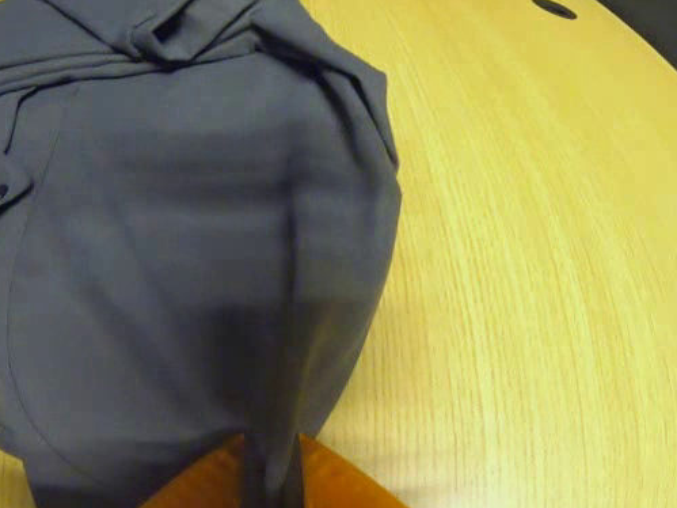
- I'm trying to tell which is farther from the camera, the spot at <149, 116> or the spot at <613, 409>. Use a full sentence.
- Of the spot at <149, 116> and the spot at <613, 409>, the one with the larger depth is the spot at <149, 116>.
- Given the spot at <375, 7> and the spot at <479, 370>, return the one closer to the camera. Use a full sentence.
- Of the spot at <375, 7> and the spot at <479, 370>, the lower depth value goes to the spot at <479, 370>.
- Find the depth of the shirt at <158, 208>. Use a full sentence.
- The shirt at <158, 208> has a depth from the camera of 182 millimeters.
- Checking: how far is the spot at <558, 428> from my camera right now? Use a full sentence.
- In this image, the depth of the spot at <558, 428> is roughly 153 millimeters.
